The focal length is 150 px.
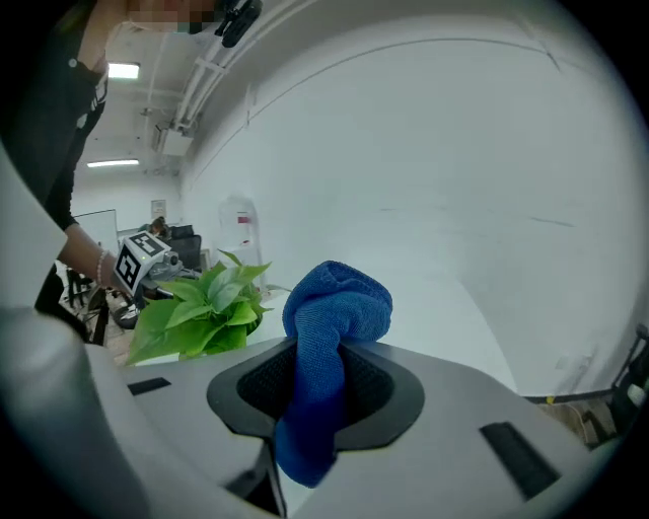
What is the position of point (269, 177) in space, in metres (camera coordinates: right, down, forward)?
(-0.442, -0.641, 1.123)

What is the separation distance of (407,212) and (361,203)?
0.752 feet

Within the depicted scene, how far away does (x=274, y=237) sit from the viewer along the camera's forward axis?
1.217m

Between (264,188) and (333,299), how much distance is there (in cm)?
134.6

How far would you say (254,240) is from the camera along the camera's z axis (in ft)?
4.570

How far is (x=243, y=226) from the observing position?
1.304m

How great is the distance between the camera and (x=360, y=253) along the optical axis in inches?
31.15

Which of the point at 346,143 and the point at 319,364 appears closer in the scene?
the point at 319,364

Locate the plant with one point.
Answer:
(202, 299)

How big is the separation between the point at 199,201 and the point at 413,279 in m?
3.390

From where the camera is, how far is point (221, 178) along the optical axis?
1643 mm

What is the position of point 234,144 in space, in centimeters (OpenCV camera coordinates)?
(-102.0, -129.1, 137.3)

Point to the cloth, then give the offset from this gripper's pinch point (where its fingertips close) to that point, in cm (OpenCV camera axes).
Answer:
[330,325], offset (1.1, -1.4, -2.5)

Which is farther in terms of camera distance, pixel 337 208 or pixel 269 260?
pixel 269 260

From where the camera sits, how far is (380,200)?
0.679 meters

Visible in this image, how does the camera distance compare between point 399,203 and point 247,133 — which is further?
point 247,133

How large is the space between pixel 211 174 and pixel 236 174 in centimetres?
93.3

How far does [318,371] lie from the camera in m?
0.071

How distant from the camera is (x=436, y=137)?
464mm
